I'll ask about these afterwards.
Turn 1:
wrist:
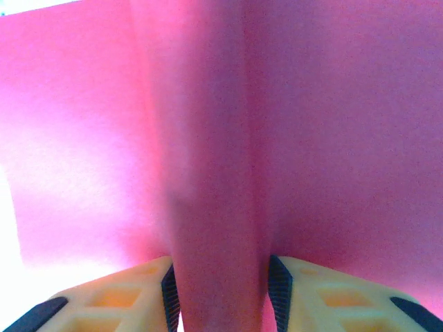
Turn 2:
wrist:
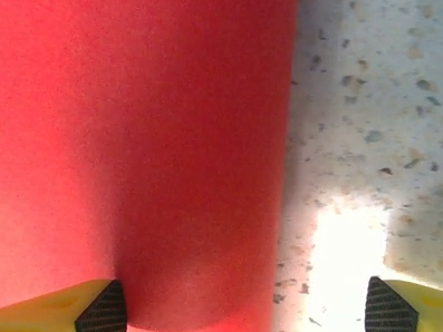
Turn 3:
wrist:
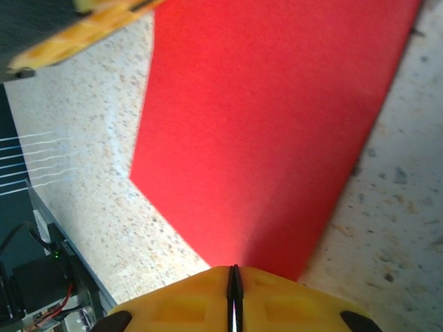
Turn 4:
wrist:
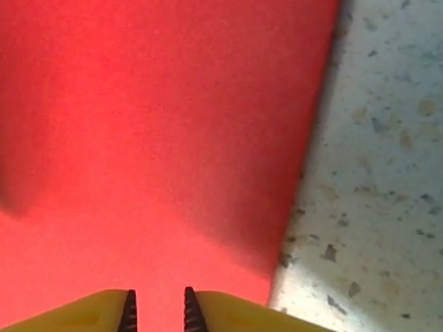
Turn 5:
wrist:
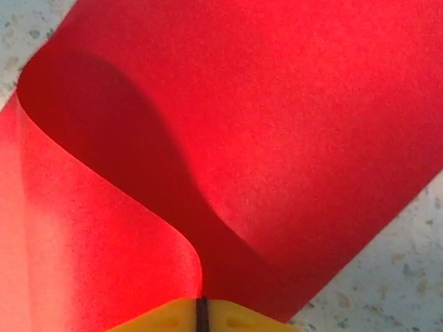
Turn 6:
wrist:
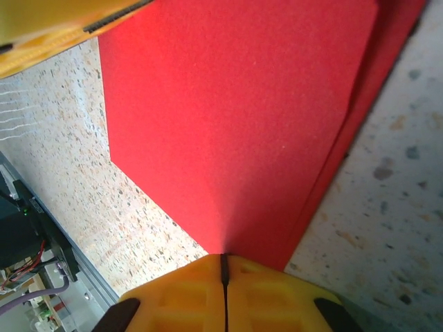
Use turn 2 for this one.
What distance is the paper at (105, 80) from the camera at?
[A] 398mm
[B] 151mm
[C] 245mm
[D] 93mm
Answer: D
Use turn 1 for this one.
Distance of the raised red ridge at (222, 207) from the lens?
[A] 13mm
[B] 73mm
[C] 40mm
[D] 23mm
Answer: B
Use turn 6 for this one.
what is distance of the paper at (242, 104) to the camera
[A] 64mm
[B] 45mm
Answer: A
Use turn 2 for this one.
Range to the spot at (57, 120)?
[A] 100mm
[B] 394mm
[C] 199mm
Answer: A
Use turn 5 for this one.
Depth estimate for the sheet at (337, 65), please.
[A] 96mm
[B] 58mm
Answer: A
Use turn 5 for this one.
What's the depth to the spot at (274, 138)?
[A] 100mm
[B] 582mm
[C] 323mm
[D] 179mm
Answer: A
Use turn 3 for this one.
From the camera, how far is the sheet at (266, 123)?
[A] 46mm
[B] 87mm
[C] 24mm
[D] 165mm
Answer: B
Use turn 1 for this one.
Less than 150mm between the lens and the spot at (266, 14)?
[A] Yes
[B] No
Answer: A
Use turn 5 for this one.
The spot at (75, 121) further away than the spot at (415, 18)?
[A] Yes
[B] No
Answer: A
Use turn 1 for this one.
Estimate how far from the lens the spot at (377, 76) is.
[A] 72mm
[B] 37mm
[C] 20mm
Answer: A
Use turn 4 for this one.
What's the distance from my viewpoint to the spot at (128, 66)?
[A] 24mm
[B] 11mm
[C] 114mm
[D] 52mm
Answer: C
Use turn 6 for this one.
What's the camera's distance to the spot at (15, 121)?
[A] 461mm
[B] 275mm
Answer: B
